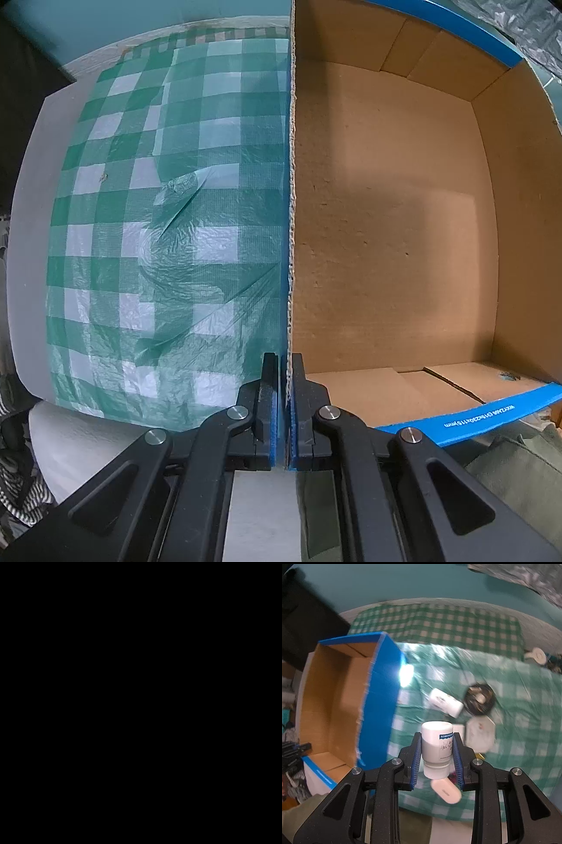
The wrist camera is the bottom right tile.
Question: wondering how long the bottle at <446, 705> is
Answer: The length of the bottle at <446, 705> is about 2.5 inches.

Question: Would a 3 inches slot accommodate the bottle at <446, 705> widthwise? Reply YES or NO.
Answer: YES

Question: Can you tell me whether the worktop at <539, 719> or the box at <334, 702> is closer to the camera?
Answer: Measured from the camera, the closer of the worktop at <539, 719> and the box at <334, 702> is the worktop.

